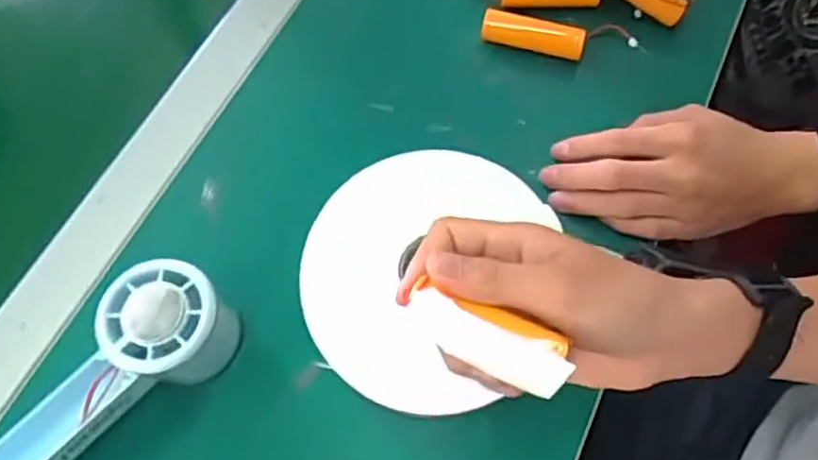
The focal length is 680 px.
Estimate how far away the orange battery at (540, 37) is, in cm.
48.4
